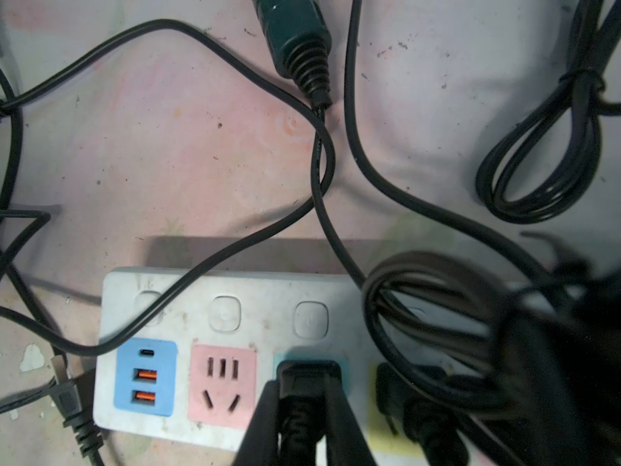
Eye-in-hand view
Measured from the camera, the farther of the power strip at pixel (x=266, y=290) and the black plug at pixel (x=309, y=373) is the power strip.
The image puts point (x=176, y=374) at a depth of 12.2 cm.
Between point (x=320, y=332) and point (x=16, y=200), the lens is nearest to point (x=320, y=332).
The power strip at pixel (x=266, y=290) and the black plug at pixel (x=309, y=373) are 3.9 cm apart.
